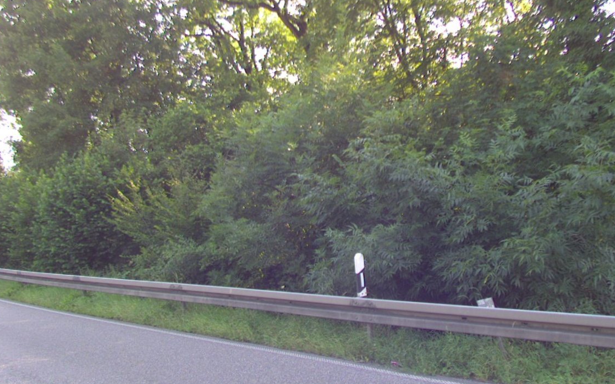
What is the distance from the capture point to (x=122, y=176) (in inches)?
690

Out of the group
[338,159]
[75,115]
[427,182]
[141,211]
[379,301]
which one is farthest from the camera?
[75,115]

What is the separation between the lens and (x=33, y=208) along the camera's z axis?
2003 centimetres

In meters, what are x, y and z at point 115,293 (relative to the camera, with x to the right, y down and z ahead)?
(-3.95, 2.02, 11.08)

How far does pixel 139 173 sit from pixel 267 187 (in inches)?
304

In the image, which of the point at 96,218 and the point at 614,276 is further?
the point at 96,218

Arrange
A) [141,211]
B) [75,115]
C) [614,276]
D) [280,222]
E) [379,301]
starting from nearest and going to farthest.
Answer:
[614,276]
[379,301]
[280,222]
[141,211]
[75,115]

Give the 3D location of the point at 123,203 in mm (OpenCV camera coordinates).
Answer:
(-5205, 320, 15381)

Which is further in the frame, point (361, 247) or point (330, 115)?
point (330, 115)

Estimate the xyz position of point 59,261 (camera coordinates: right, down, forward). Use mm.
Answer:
(-7586, 2062, 16446)

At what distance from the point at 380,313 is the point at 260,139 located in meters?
5.84

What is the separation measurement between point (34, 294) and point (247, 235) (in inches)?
314

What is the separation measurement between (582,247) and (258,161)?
7071mm

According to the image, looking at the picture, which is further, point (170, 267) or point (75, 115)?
point (75, 115)

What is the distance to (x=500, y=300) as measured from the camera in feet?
23.6

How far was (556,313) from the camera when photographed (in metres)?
5.51

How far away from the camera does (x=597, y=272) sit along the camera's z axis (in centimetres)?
653

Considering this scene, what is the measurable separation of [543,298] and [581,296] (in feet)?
1.37

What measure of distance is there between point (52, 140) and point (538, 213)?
23141 mm

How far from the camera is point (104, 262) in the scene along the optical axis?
58.6 ft

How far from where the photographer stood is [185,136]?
22.7 metres

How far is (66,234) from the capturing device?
17255 mm

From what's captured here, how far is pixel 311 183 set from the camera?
1017 cm
